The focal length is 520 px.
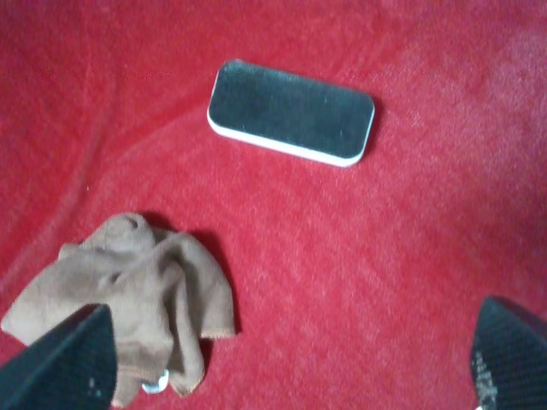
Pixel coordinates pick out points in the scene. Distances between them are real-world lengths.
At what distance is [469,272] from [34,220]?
36.4 cm

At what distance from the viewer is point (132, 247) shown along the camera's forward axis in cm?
39.8

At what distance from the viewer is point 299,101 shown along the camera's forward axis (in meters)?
0.412

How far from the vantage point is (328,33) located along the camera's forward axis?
0.437 m

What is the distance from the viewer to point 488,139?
42.6 cm

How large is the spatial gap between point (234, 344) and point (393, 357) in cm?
13.0

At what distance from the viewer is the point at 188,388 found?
42.5cm

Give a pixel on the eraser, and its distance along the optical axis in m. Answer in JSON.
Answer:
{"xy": [291, 112], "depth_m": 0.411}

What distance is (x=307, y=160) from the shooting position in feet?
1.426

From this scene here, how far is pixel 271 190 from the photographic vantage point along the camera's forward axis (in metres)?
0.435

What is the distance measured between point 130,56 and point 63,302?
0.696 ft

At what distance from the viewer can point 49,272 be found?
0.375 meters

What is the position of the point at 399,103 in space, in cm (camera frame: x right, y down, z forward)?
(10.4, -8.2, 43.1)

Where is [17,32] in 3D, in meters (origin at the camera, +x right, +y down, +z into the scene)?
(-0.221, -0.147, 0.454)

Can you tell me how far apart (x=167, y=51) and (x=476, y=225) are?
29.5 cm
